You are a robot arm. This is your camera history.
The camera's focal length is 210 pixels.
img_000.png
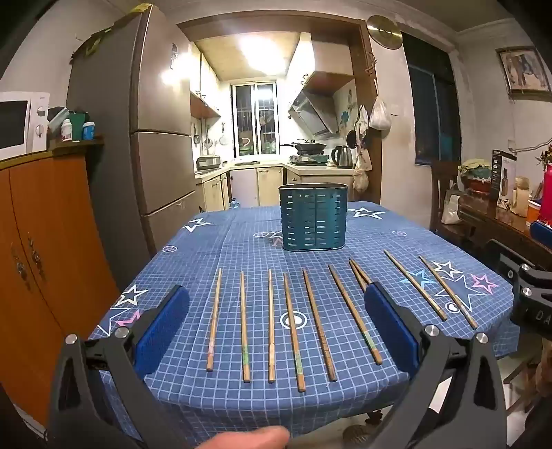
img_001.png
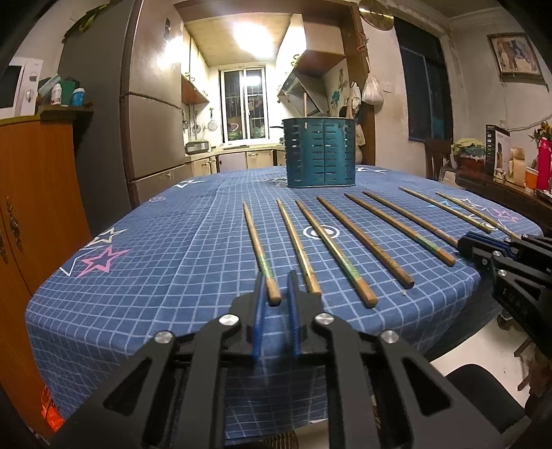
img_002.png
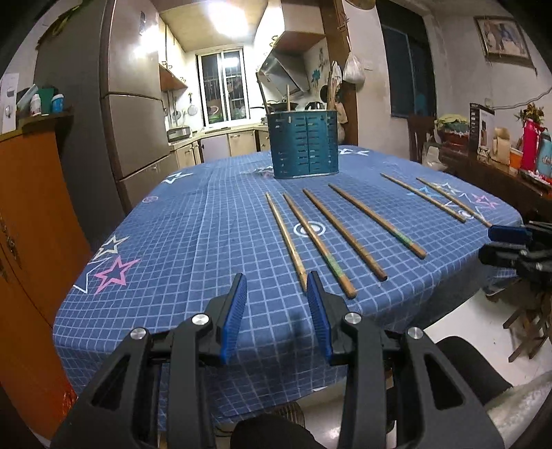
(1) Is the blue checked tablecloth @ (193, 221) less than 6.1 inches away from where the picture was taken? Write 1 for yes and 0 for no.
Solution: 0
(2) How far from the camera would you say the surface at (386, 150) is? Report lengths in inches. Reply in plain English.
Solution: Around 59.4 inches.
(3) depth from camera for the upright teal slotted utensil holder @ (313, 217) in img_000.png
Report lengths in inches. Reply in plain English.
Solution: About 17.5 inches.
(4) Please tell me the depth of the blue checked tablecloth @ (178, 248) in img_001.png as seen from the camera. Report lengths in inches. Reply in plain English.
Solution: I'd say 7.6 inches.
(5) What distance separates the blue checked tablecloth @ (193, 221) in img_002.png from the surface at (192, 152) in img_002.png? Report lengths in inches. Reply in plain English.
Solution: My estimate is 81.4 inches.
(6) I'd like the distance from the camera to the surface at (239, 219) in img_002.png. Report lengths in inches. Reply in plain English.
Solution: Roughly 11.1 inches from the viewpoint.
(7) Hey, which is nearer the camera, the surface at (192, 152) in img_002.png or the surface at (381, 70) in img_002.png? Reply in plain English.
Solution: It's the surface at (381, 70) in img_002.png.
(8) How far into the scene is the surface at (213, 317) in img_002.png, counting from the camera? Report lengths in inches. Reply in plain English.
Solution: The camera is 3.2 inches from the surface at (213, 317) in img_002.png.
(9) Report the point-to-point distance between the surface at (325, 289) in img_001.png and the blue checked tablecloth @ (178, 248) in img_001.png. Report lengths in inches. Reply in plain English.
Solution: Somewhere around 5.7 inches.
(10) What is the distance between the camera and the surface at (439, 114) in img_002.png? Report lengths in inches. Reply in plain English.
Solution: I'd estimate 59.7 inches.
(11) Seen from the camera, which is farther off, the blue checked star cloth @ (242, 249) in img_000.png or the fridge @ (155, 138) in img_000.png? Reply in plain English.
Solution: I'd go with the fridge.
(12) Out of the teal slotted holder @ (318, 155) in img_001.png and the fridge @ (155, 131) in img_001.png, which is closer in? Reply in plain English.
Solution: The teal slotted holder sits closer.
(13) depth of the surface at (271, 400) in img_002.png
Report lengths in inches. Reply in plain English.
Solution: Close to 5.9 inches.
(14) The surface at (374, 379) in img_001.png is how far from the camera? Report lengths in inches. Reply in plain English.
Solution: Depth: 2.1 inches.
